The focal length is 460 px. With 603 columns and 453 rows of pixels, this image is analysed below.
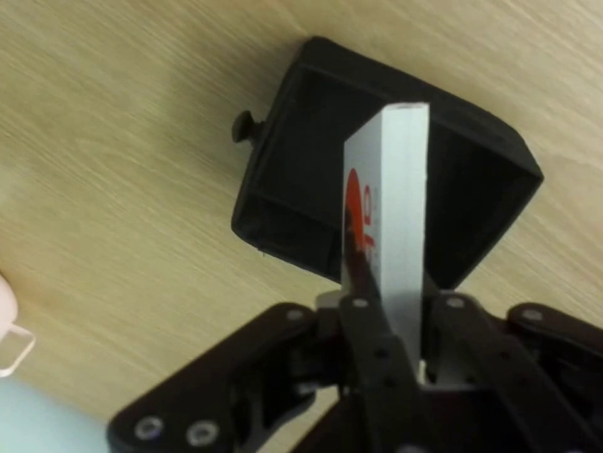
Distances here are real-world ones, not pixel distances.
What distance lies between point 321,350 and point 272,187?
10.41 inches

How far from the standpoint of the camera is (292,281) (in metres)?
0.442

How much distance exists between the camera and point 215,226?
0.419 m

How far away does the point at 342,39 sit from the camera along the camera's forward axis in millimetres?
313

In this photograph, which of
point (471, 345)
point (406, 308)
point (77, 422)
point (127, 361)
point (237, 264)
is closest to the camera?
point (471, 345)

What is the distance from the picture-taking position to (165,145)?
37.9cm

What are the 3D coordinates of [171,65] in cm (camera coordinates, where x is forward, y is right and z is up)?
(34.0, -9.6, 11.9)

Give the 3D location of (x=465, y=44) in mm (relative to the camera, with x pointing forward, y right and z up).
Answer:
(303, 107, 119)

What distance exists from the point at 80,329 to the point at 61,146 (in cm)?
23.9

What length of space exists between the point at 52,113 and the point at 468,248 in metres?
0.343

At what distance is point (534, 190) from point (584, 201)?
0.091 metres

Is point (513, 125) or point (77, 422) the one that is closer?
point (513, 125)

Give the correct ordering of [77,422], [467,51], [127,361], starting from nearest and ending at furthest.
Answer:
[467,51], [127,361], [77,422]

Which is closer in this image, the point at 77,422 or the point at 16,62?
the point at 16,62

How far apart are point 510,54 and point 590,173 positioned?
4.38 inches

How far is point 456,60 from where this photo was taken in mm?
309

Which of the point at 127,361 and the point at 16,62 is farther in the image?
the point at 127,361

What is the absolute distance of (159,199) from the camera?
0.412 m

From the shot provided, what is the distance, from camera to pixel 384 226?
5.18 inches

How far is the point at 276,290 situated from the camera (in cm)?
45.2

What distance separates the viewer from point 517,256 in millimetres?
387

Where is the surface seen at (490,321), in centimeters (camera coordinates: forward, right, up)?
(12.0, 4.9, -2.5)

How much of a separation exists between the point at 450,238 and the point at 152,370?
0.397 meters
